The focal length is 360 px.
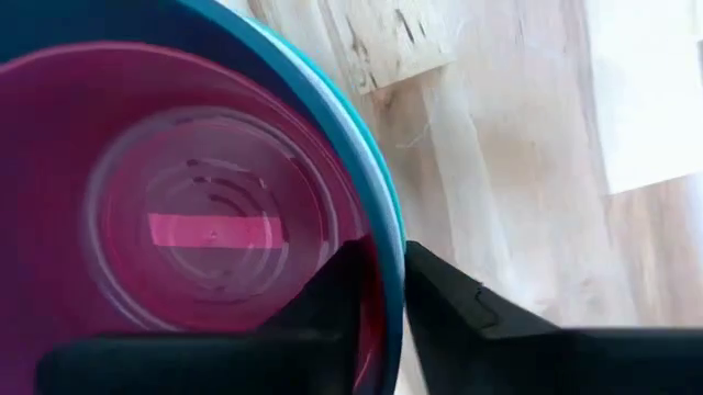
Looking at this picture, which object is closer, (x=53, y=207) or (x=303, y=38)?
(x=53, y=207)

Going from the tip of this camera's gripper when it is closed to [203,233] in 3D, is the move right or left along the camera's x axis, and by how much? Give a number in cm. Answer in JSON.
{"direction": "left", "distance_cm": 6.6}

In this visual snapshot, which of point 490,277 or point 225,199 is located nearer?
point 225,199

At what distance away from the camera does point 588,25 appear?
0.484 feet

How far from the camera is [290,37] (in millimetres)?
170

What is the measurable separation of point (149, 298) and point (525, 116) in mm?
177

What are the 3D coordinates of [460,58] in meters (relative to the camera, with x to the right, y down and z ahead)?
(0.049, -0.063, 0.159)

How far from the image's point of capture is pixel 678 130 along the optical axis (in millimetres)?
152

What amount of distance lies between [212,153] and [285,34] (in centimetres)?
7.7

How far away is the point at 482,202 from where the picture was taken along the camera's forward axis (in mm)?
175

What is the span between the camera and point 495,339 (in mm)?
54

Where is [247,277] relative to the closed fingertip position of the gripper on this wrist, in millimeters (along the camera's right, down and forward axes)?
(-50, 11, 25)

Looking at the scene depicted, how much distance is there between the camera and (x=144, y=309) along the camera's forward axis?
13.9cm

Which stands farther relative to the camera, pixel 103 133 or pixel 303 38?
pixel 303 38

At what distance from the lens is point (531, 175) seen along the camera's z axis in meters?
0.17

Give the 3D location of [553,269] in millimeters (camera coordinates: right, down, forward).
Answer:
(101, 35, 178)

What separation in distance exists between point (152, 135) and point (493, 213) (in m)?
0.15

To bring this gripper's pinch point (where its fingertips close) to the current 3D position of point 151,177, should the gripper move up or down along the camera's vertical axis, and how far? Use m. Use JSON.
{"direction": "up", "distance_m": 0.027}

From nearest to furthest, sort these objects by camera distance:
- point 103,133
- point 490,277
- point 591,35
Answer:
point 103,133 → point 591,35 → point 490,277

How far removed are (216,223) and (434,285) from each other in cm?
9.0

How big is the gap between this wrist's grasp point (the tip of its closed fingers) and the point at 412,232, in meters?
0.08

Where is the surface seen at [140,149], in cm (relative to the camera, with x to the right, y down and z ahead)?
(-7.8, -1.8, 13.0)

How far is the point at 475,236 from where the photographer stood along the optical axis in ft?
0.59

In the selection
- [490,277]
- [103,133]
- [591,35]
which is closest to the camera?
[103,133]

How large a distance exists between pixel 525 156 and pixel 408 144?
5.5cm

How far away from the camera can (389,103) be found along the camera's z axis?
0.17 metres

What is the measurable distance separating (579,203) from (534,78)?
62 mm
